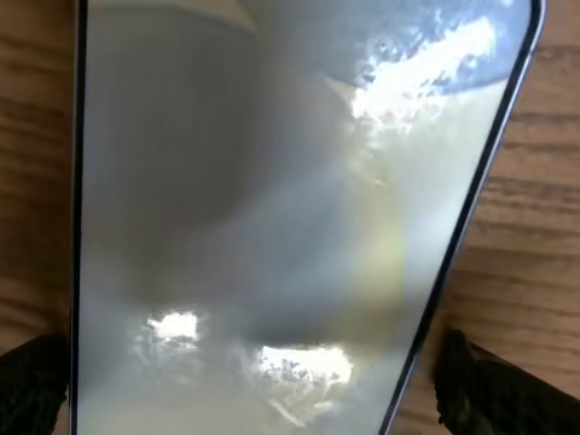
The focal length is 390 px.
How much farther from the camera is pixel column 308, row 332 than pixel column 119, row 46?
Estimated 21mm.
Please report the distance between the lens and pixel column 28, row 59.
Roughly 73mm from the viewpoint.
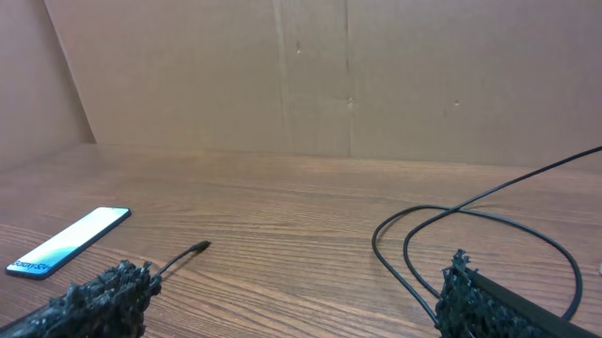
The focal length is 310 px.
How much farther from the camera is pixel column 252, row 168 than pixel column 580, row 208?
Estimated 243mm.
Please report the distance between the lens and pixel column 390, row 281.
Roughly 336mm from the viewpoint.
